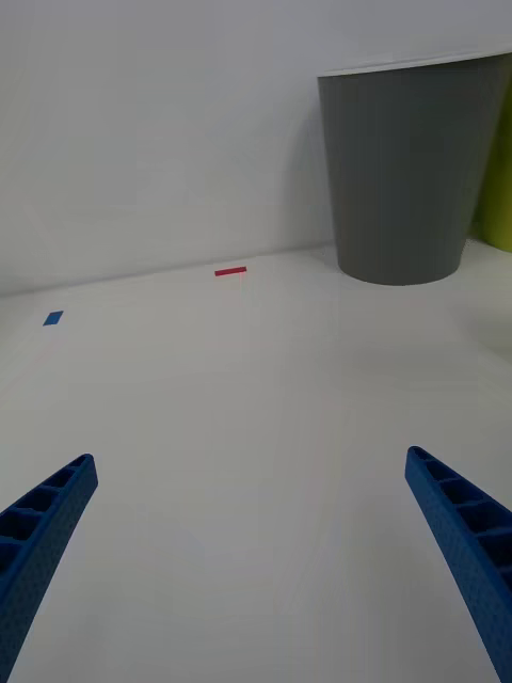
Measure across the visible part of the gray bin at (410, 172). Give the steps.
True span ≈ 23.4 cm
Edges: (413, 63), (437, 280)
Span in the image = √((437 - 413)² + (280 - 63)²) = 218 px
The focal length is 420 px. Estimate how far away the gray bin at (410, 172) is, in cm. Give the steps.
Distance = focal length · true span / span in the image = 420 · 23.4 / 218 = 45.1 cm
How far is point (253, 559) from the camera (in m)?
0.228
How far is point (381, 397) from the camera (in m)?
0.341
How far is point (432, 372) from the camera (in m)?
0.362
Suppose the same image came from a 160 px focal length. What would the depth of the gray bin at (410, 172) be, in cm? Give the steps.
Distance = focal length · true span / span in the image = 160 · 23.4 / 218 = 17.2 cm
